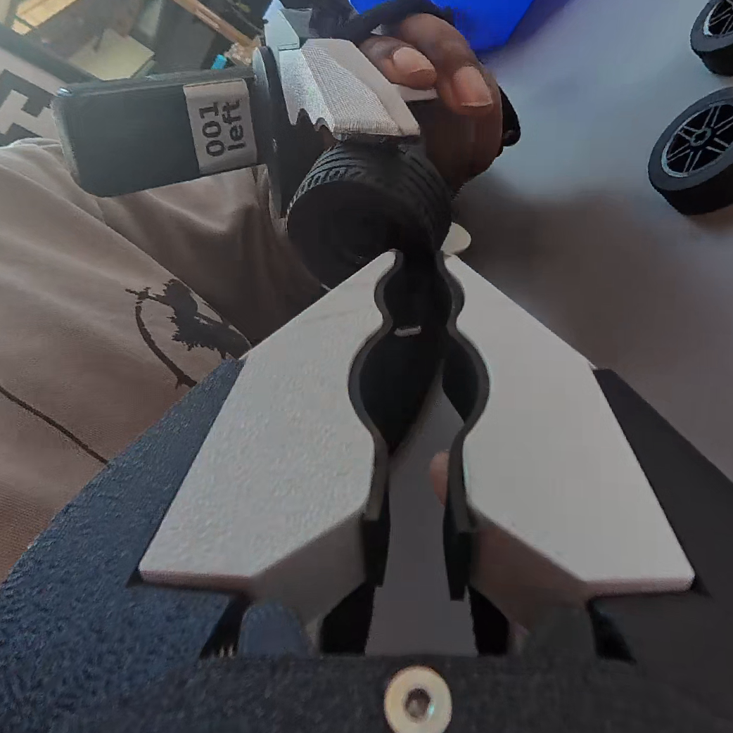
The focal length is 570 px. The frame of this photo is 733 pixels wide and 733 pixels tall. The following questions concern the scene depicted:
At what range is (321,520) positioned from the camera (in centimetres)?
7.3

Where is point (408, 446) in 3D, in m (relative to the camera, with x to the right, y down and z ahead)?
(0.022, 0.037, 0.280)

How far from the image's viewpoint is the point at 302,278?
424mm

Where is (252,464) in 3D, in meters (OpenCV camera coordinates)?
(-0.015, 0.013, 0.081)

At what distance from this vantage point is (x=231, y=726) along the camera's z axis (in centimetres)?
5.3

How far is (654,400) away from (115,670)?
0.513ft

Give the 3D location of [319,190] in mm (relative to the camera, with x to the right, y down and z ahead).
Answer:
(-11, -45, 142)

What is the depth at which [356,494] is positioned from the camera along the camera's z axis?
0.075 metres

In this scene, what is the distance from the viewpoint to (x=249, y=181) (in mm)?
430

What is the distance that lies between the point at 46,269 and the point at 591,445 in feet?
1.123

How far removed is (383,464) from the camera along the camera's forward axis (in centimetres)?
7.9

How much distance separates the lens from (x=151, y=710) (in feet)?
0.179

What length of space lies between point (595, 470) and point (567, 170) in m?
0.228

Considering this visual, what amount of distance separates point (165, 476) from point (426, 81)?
145 millimetres

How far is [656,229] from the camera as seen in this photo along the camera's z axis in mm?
195

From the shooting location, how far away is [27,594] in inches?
2.71
